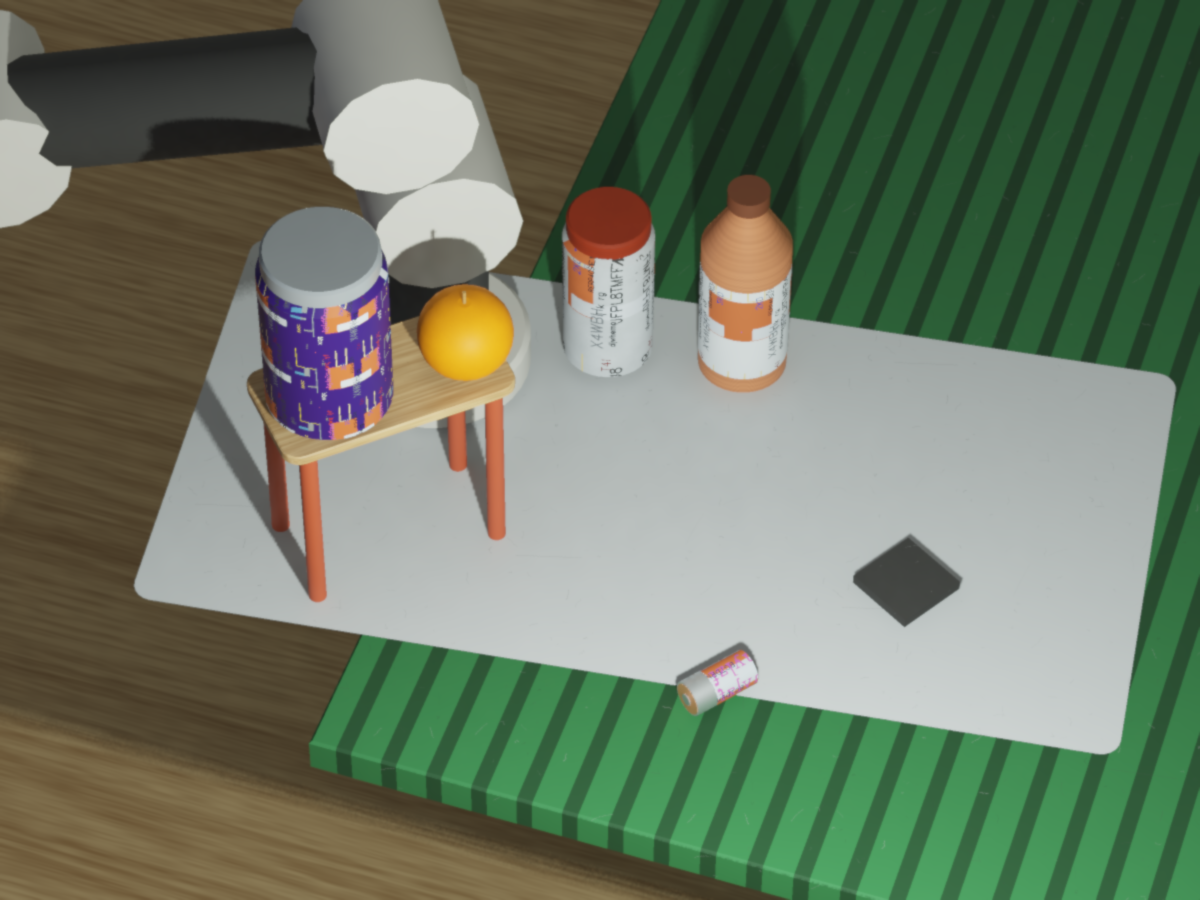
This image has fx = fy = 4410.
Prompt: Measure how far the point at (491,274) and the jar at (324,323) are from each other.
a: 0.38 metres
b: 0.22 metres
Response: a: 0.38 metres

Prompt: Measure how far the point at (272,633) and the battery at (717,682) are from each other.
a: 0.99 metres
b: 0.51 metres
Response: a: 0.99 metres

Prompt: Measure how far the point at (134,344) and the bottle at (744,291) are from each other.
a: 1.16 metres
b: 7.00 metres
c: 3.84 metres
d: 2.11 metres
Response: a: 1.16 metres

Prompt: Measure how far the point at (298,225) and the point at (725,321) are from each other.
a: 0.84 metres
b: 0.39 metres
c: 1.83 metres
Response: b: 0.39 metres

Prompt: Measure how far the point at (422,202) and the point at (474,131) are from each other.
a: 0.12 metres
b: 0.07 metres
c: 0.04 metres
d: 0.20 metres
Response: b: 0.07 metres

